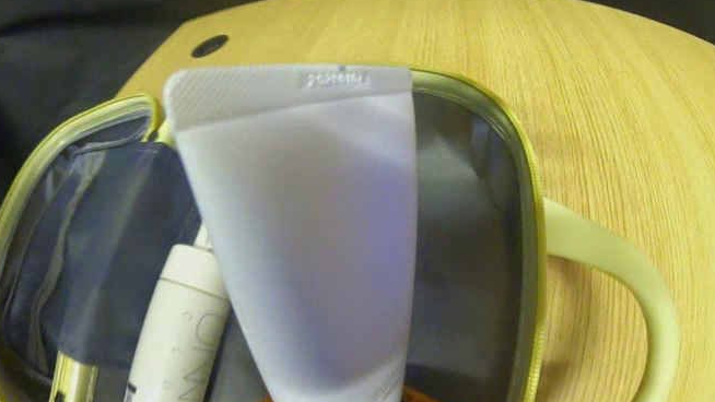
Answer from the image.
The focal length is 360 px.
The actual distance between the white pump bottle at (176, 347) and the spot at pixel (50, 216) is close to 221 millimeters.
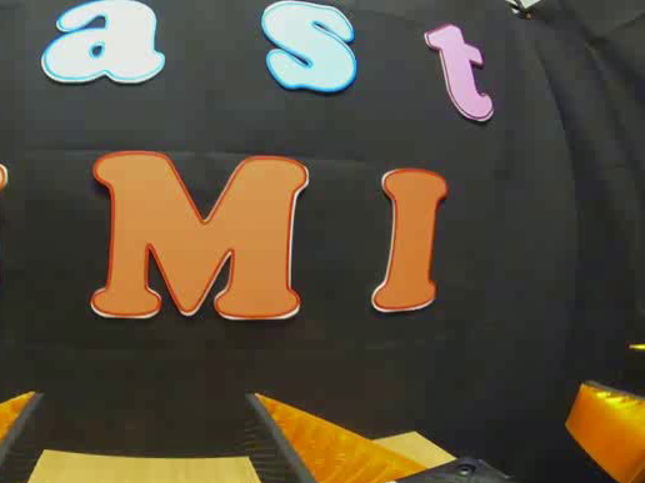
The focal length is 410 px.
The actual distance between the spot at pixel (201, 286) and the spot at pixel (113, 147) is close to 339 millimeters.
